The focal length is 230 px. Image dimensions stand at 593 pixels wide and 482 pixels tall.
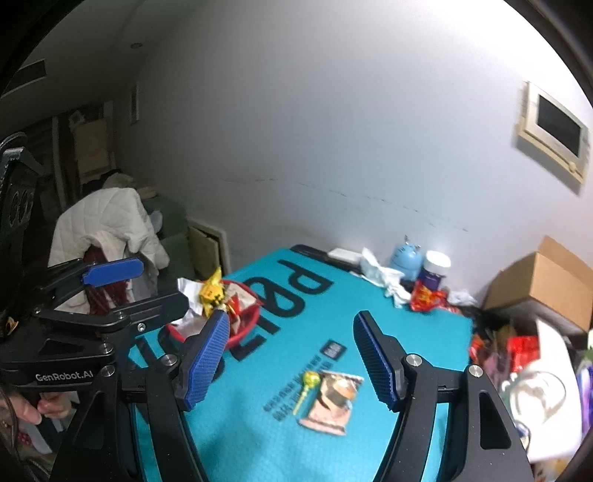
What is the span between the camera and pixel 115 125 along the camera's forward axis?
1954mm

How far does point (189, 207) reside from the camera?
120.6cm

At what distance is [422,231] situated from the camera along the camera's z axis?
0.517m

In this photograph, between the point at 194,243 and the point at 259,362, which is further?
the point at 194,243

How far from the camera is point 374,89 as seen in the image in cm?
44.0

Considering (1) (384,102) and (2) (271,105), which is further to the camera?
(2) (271,105)

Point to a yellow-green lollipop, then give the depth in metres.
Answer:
(311, 378), 0.305 metres

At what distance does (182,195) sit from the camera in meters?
1.219

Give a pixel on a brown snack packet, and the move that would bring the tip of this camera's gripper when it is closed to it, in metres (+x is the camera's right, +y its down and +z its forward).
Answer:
(334,400), offset (0.058, 0.172, 0.142)

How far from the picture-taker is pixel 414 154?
45.8cm

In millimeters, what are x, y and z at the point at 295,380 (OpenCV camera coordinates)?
(5, 203, 323)

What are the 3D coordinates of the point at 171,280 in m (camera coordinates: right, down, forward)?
(-0.679, 0.151, 1.146)

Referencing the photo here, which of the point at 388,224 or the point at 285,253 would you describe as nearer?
the point at 388,224

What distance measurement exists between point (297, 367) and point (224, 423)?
15.2 centimetres

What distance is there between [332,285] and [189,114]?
106.2 centimetres

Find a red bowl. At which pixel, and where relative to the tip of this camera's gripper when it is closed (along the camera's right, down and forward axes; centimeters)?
(248, 328), offset (-7.2, 8.5, 22.2)

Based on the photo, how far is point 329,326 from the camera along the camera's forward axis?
1.413 ft

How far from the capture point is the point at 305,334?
0.412 metres

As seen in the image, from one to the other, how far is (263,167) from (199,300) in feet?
1.807

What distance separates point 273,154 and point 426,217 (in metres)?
0.515
